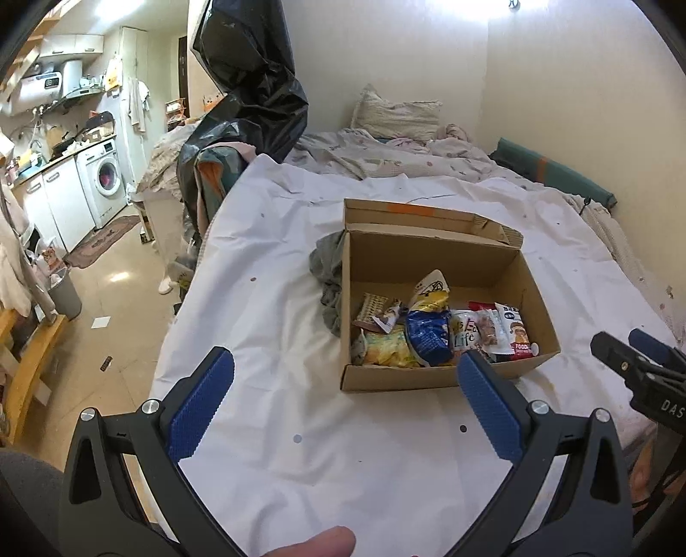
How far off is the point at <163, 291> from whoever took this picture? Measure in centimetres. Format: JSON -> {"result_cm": 108.9}
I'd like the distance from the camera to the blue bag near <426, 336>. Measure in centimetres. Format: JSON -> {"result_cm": 28.2}
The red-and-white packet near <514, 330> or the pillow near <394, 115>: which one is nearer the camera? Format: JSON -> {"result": "red-and-white packet"}
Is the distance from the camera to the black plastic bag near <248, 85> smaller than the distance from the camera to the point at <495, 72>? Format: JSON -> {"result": true}
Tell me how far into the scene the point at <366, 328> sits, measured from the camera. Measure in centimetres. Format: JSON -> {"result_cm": 31.9}
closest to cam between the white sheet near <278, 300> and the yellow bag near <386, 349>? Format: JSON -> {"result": "yellow bag"}
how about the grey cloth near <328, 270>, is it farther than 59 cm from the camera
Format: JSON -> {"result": false}
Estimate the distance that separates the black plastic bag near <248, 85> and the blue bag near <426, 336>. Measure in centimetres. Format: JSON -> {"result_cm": 109.6}
